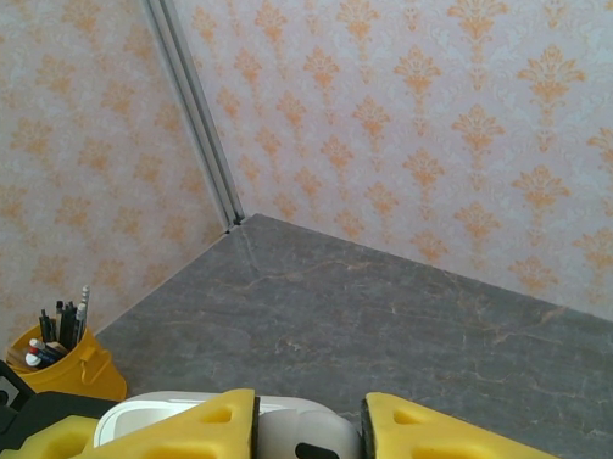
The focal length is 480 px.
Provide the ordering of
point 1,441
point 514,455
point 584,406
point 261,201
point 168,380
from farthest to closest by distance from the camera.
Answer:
point 261,201 → point 168,380 → point 584,406 → point 1,441 → point 514,455

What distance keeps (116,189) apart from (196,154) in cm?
16.4

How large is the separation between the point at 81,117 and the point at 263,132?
10.80 inches

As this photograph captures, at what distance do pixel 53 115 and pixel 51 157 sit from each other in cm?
6.1

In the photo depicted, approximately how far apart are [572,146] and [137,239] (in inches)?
26.50

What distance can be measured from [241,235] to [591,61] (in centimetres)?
60.6

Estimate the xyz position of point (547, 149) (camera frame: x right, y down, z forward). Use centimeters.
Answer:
(25.0, -8.3, 48.8)

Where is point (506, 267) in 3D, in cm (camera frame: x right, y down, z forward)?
(25.7, 4.9, 60.5)

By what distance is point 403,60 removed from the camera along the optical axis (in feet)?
1.78

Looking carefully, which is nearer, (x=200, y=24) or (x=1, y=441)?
(x=1, y=441)

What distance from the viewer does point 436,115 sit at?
0.55 metres

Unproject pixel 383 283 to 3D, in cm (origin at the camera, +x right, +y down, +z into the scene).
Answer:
(11.0, 7.7, 68.2)

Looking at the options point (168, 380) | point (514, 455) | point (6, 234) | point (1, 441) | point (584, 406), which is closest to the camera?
point (514, 455)

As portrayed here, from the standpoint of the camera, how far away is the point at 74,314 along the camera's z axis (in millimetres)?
572

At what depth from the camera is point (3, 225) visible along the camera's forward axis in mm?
668

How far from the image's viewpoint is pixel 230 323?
682 mm

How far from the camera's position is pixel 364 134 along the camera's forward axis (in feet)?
2.10

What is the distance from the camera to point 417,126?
0.58 m

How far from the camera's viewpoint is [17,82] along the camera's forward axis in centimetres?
64.2

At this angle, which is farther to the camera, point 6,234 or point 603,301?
point 6,234

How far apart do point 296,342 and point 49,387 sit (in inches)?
11.41

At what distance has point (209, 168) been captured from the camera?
0.89m

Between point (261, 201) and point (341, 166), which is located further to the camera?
point (261, 201)
